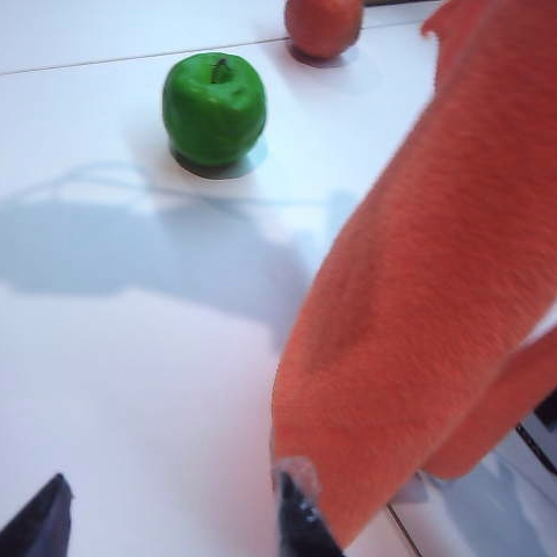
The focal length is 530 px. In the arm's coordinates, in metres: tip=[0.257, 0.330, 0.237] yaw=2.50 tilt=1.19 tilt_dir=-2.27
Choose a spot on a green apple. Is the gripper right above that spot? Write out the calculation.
Green apple: pixel (212, 106)
Where the gripper would land: below the picture
Error right in the picture ≈ 0.011 m
Error up in the picture ≈ 0.290 m
Picture right, in the arm's axes = (cos(yaw), sin(yaw)) = (cos(2.50), sin(2.50)) = (-0.801, 0.598)
Picture up, in the arm's axes = (-sin(yaw), cos(yaw)) = (-0.598, -0.801)
Move = error right × picture right + error up × picture up = 0.011 × (-0.801, 0.598) + 0.290 × (-0.598, -0.801) = (-0.182, -0.226) m
Target = tip + move = (0.257, 0.330) + (-0.182, -0.226) = (0.075, 0.104) m
Distance to move = √((-0.182)² + (-0.226)²) = 0.290 m
Lined up (within 0.02 m)? 0.290 ≥ 0.02, so no
